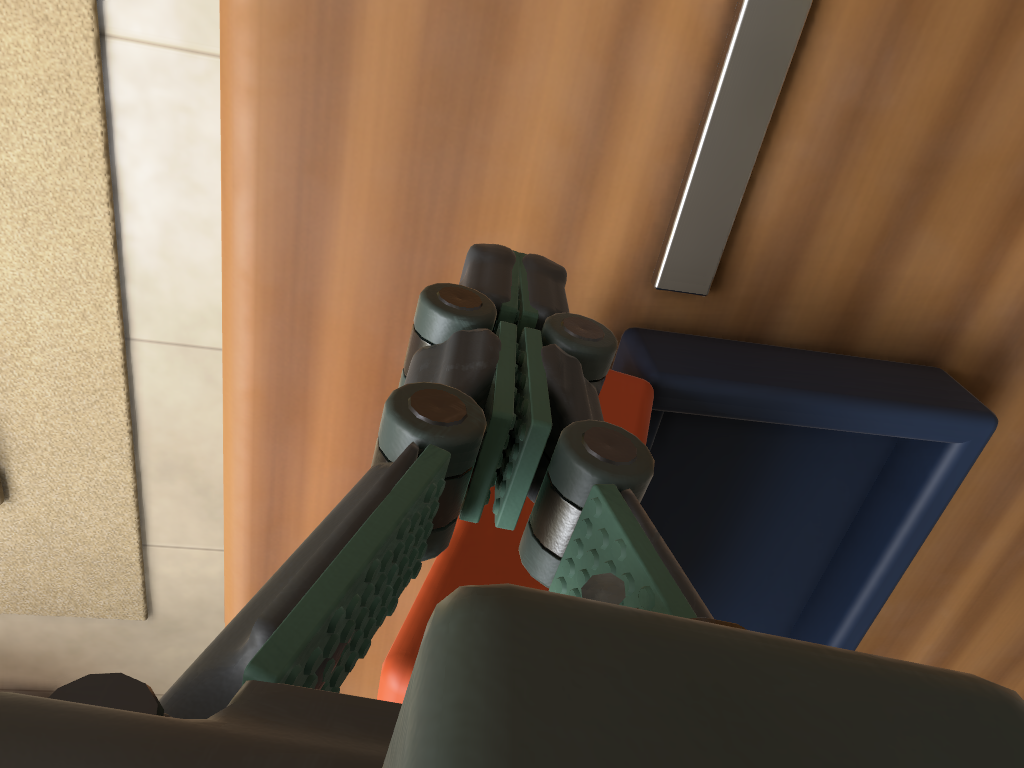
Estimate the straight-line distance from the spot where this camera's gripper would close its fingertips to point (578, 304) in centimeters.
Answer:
16.5

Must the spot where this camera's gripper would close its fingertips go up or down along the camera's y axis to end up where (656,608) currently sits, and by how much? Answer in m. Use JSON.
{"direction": "down", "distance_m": 0.042}

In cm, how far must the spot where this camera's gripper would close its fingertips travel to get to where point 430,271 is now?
15.3

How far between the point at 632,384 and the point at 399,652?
0.156 metres

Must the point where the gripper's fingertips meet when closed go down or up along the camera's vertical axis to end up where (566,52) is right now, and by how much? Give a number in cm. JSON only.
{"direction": "up", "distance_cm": 11.1}

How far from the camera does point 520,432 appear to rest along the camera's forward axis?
0.400ft

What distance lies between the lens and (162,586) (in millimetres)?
1464

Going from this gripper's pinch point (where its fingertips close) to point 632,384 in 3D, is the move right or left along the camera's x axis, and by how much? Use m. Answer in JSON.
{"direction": "right", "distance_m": 0.049}

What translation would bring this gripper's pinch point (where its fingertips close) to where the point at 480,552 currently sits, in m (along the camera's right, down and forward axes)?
(-0.007, 0.058, 0.021)

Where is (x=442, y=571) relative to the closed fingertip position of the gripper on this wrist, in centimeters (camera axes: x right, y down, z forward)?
(-1.6, 6.1, 1.3)

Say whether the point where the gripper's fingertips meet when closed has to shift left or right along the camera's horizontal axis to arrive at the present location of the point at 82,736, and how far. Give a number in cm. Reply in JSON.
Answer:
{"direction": "left", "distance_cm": 2.4}

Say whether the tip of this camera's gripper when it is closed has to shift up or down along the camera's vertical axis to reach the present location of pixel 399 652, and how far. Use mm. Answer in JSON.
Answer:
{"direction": "down", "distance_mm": 73}

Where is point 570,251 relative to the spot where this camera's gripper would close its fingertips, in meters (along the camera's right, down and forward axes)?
(0.027, -0.044, 0.147)

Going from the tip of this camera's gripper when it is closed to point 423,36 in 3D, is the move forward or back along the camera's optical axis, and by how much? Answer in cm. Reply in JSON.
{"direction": "forward", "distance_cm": 9.7}

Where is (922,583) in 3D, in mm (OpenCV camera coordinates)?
(255, 124, 457)

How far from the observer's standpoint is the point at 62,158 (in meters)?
1.014

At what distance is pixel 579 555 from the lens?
0.364 ft

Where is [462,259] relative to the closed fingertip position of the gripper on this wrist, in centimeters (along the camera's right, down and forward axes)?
(-2.0, -4.0, 14.4)

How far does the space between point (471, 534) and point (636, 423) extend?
0.090 m
